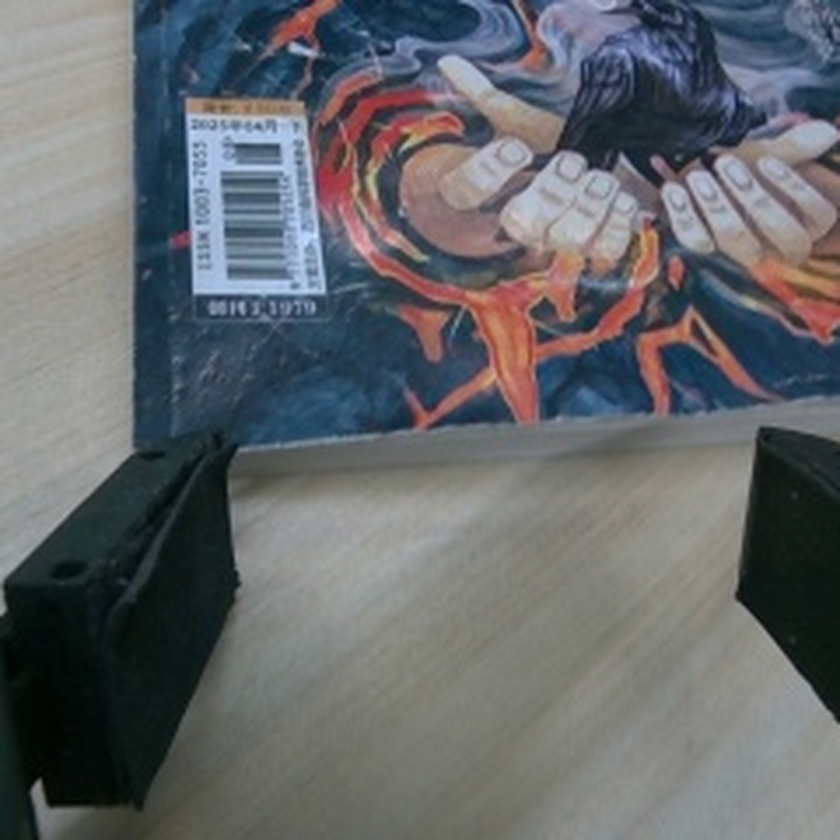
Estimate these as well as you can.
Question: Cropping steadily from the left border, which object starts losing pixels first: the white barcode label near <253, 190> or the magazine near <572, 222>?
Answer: the white barcode label

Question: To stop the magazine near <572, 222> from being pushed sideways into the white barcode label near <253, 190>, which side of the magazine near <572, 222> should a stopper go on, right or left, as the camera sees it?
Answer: left

